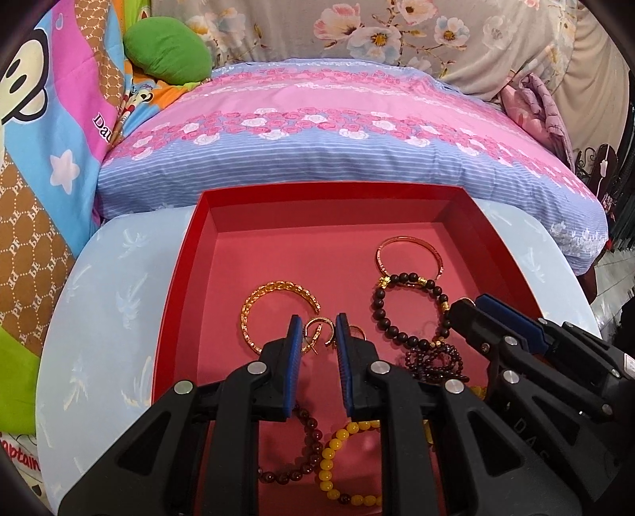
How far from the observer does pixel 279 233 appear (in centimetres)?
21.5

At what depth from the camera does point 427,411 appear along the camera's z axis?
61mm

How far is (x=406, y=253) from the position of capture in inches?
8.15

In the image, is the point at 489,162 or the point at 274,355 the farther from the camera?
the point at 489,162

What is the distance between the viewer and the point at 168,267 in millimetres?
191

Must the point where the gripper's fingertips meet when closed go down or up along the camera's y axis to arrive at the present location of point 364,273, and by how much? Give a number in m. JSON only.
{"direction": "up", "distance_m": 0.022}

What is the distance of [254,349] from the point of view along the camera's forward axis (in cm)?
14.7

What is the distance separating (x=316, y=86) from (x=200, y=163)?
386 mm

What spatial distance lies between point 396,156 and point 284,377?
11.10 inches

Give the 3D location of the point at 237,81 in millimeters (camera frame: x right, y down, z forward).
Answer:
(-224, -496, 529)

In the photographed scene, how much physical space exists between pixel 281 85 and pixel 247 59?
0.491m

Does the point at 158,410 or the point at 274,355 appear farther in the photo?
the point at 274,355

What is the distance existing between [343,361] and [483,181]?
13.55 inches

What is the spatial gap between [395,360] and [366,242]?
0.106m

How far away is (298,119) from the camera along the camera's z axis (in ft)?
1.047

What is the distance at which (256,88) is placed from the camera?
45.7cm

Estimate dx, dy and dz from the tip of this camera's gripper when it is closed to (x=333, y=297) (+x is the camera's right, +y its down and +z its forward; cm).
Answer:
(1.2, -0.6, 4.8)

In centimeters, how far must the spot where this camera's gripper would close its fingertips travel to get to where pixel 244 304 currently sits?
6.1

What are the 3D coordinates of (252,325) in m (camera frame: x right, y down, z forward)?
(-0.045, 0.047, 0.161)

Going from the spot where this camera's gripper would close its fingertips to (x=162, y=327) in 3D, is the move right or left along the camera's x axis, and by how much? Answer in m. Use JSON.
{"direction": "left", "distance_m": 0.082}

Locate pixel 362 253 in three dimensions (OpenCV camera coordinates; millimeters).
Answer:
(38, -4, 205)

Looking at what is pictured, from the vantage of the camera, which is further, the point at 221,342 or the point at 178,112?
the point at 178,112

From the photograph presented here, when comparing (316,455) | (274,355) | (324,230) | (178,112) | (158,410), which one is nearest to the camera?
(158,410)

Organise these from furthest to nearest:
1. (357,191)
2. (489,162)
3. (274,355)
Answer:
(489,162) > (357,191) > (274,355)

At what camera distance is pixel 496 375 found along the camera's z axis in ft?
0.213

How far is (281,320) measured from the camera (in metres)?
0.165

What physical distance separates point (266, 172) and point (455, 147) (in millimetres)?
283
